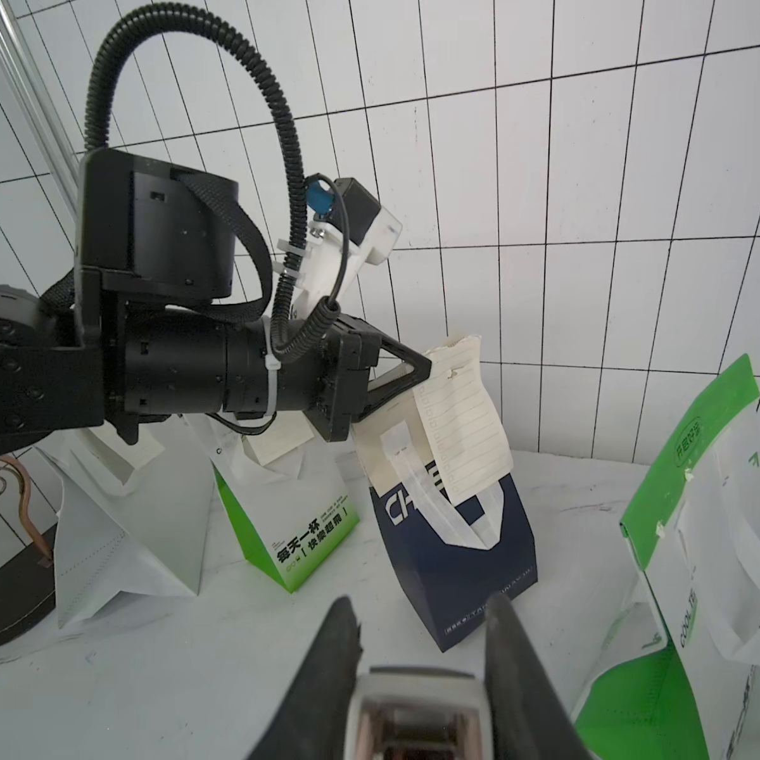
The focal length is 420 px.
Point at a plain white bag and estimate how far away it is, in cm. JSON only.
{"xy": [126, 526], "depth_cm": 45.1}
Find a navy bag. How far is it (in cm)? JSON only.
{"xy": [456, 560], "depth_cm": 39.2}
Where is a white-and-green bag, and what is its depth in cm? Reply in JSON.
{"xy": [291, 520], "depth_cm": 49.1}
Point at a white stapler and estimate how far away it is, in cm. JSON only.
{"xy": [416, 697], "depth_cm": 6.4}
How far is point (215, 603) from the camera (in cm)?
50.9
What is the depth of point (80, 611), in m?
0.48
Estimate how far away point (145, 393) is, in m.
0.23
